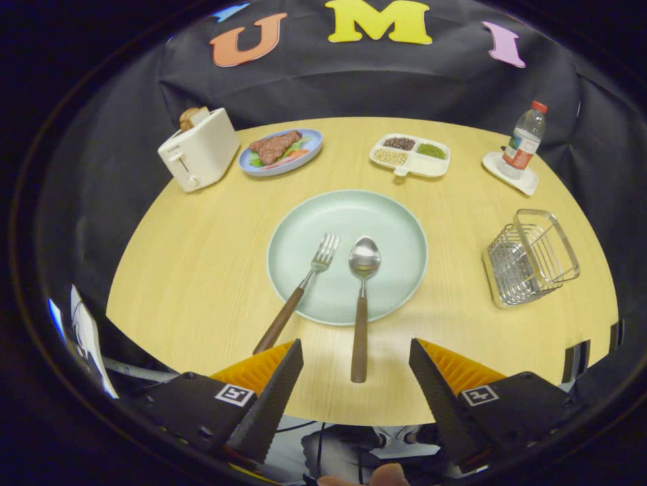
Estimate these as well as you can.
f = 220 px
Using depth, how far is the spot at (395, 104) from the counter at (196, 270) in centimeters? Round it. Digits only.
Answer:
81
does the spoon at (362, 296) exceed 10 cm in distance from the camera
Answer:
Yes
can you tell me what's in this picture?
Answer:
a gripper faces a light wooden table set with a pale green plate, a fork and spoon, a toaster, a dish of food, a divided tray, a bottle and a wire basket, with big colorful letters on the black backdrop.
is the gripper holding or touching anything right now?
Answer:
nothing, it's open and empty
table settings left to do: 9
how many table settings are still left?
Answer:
there are 9 table settings left to do.
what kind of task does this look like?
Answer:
arranging a dining table
